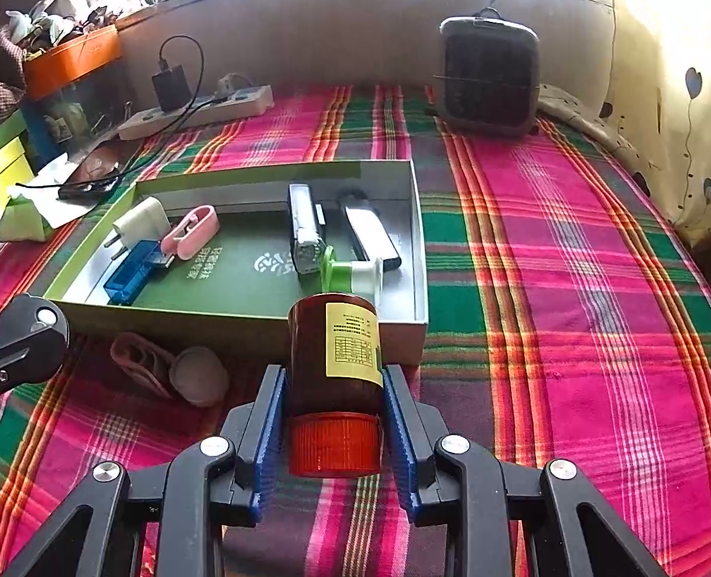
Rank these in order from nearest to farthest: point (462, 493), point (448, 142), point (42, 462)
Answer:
point (462, 493)
point (42, 462)
point (448, 142)

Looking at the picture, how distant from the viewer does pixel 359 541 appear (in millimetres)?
122

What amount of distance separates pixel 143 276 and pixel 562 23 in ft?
2.13

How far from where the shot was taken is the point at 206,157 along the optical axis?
0.36m

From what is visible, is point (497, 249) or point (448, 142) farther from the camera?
point (448, 142)

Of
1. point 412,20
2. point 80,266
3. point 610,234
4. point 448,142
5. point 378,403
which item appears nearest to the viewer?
point 378,403

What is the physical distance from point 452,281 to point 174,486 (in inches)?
7.48

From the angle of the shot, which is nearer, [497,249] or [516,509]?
[516,509]

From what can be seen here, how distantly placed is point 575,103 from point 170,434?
2.051 ft

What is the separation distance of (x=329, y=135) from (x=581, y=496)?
0.39 meters

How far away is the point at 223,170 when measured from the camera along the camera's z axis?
26.6cm

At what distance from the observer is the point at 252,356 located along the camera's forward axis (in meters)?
0.18

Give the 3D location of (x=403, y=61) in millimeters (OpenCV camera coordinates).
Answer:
(82, -360, 497)

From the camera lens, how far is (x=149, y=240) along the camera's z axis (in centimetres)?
24.0

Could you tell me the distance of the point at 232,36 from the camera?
0.49m

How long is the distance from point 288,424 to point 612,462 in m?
0.16

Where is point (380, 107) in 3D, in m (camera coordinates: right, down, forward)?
(0.036, -0.240, 0.441)

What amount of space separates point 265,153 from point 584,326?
331 mm

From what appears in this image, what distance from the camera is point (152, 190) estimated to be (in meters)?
0.28

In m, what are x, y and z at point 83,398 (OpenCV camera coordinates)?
(-0.164, 0.068, 0.168)

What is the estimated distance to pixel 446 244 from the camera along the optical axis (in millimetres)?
242

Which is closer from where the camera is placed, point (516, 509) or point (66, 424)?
point (516, 509)

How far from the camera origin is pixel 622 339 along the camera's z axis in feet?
0.58
